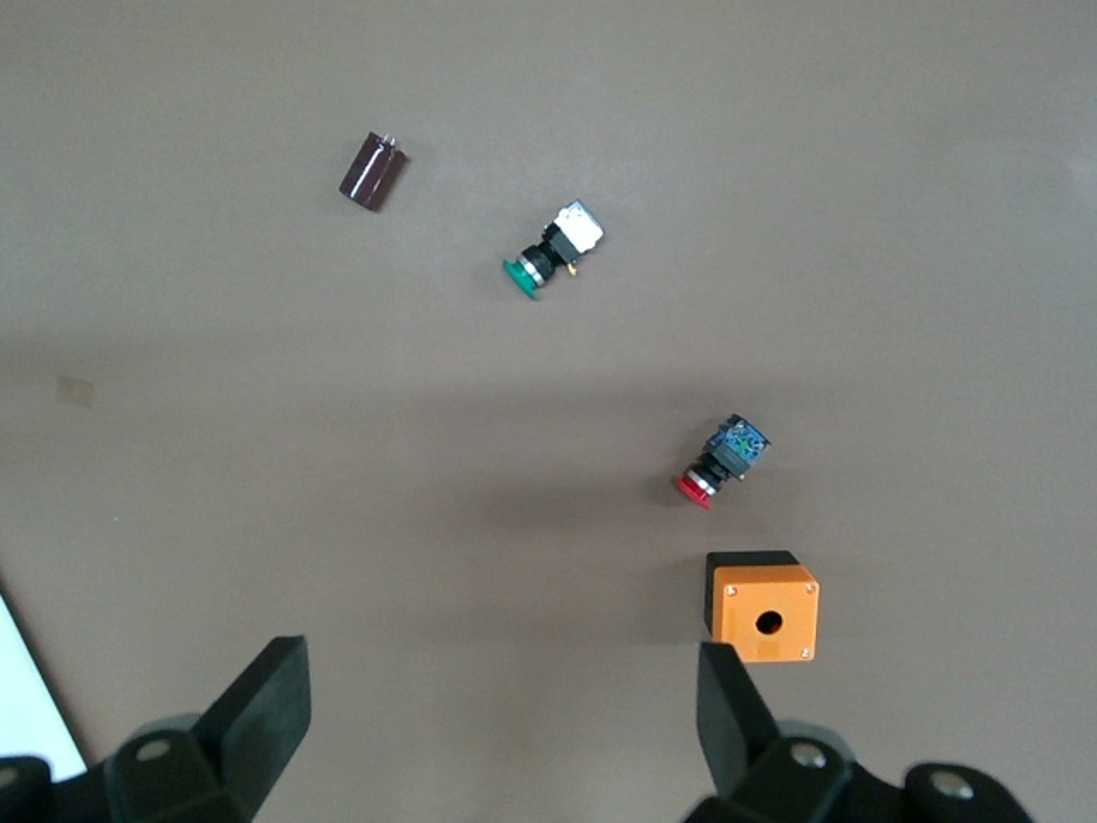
I'm about to grab the orange box. How wide is it? No need to be exact. Say it as you would aloud. Answer: Three inches.
The orange box — depth? No need to be exact. Say it as you would aloud. Answer: Twenty-one inches.
